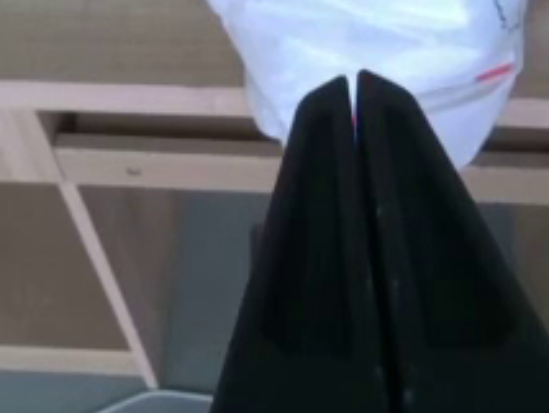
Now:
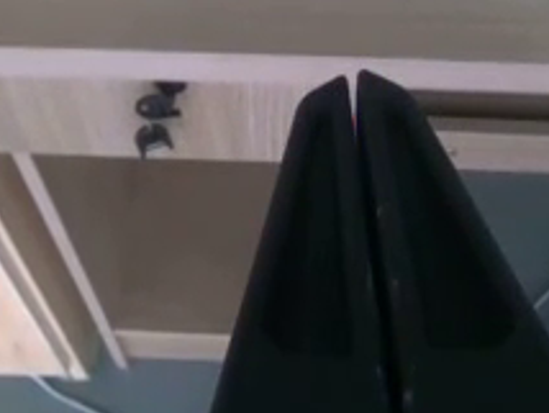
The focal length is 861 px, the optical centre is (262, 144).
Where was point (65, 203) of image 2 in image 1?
out of view
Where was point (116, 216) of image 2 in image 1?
out of view
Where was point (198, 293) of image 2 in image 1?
[17, 307]
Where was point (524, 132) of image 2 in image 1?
[203, 150]
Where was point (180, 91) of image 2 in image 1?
out of view
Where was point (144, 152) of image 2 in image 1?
out of view
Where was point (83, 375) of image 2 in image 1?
out of view
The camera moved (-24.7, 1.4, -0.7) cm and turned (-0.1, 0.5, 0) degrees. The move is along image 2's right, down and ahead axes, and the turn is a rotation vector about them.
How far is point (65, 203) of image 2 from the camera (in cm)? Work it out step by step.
In image 1: out of view, so can't triangulate
Estimated depth ≈ 84.0 cm
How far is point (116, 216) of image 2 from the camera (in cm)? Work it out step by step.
In image 1: out of view, so can't triangulate
Estimated depth ≈ 108.1 cm
